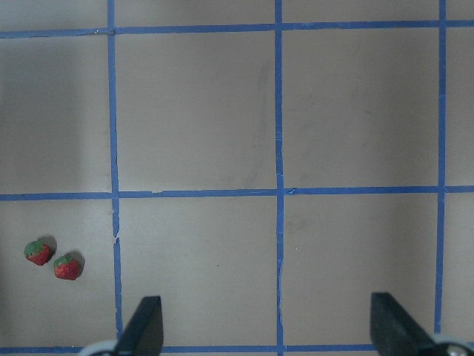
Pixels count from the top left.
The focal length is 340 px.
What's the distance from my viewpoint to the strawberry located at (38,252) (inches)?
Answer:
19.1 inches
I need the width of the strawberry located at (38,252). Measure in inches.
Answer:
1.5 inches
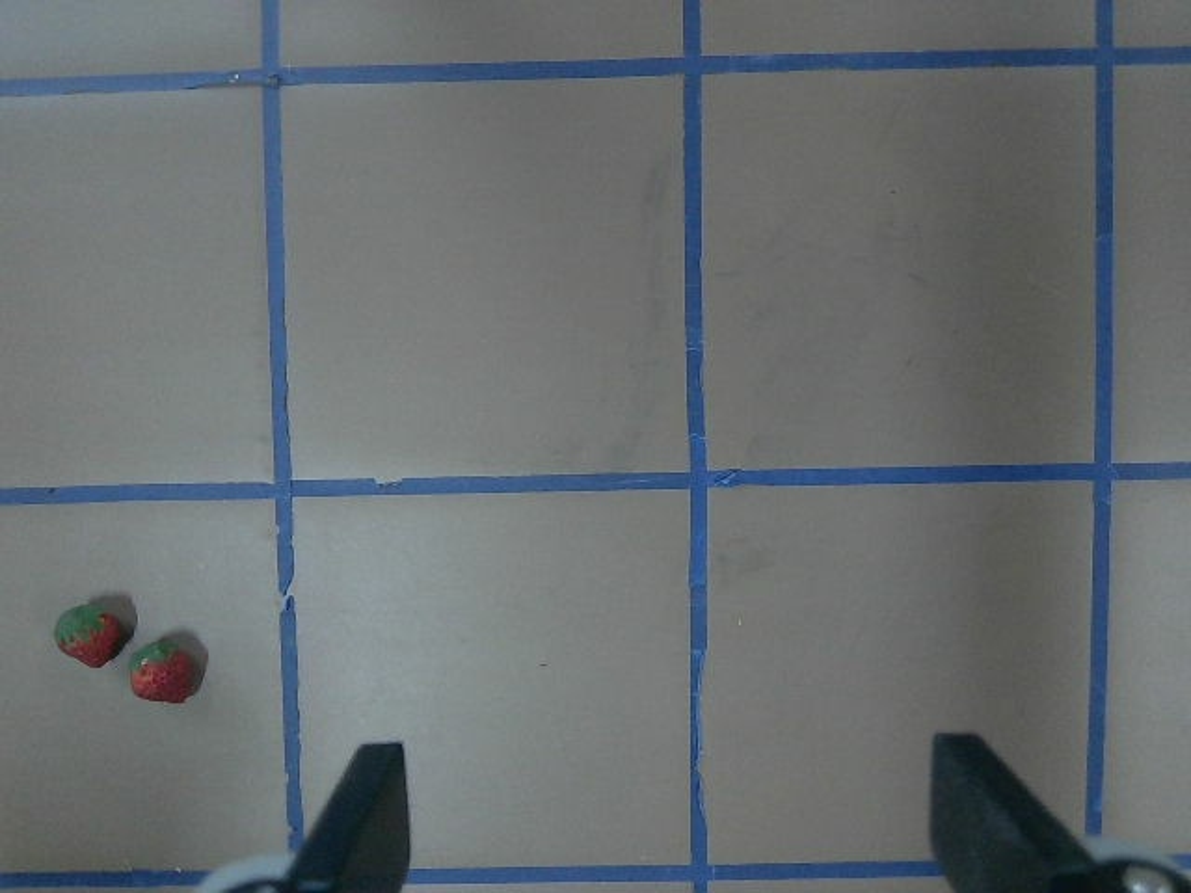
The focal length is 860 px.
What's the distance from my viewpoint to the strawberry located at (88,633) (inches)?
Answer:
19.0 inches
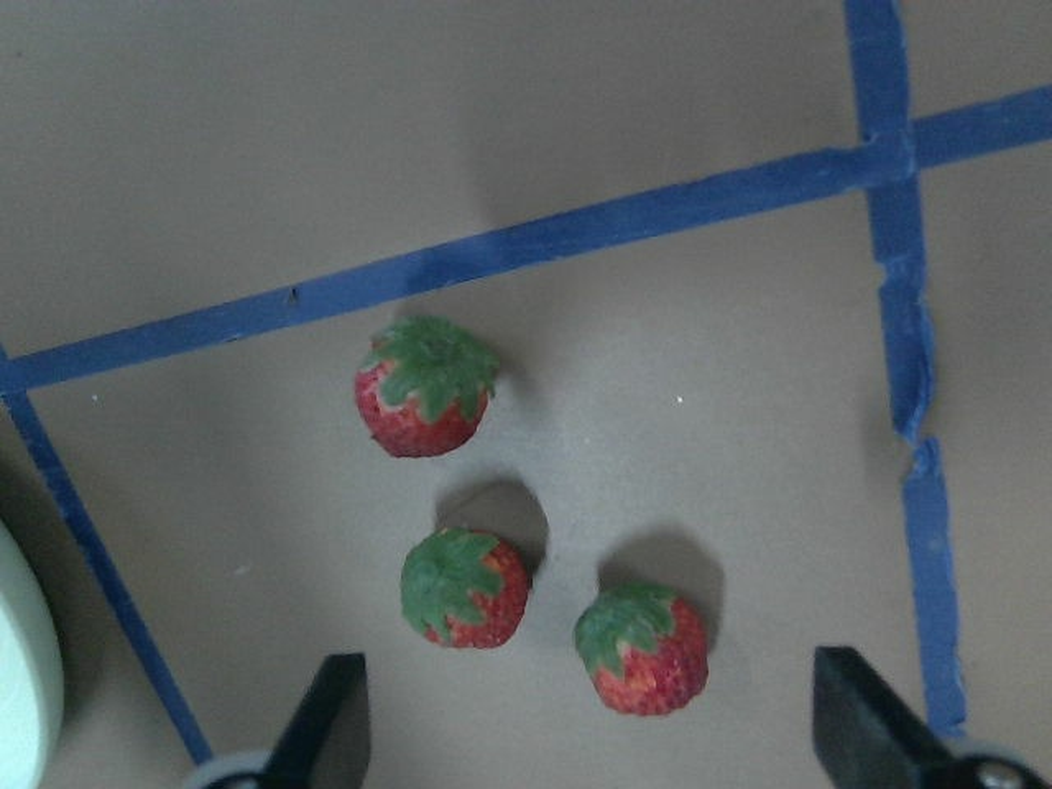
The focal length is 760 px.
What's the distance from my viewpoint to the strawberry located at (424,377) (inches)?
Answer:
6.7 inches
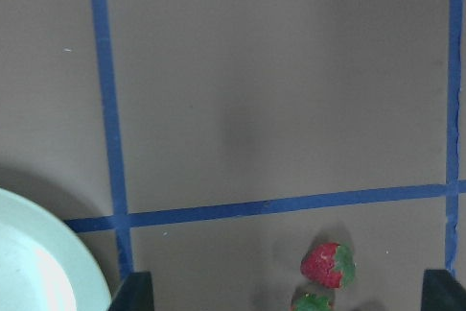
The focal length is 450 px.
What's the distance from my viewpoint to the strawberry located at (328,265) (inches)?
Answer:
11.9 inches
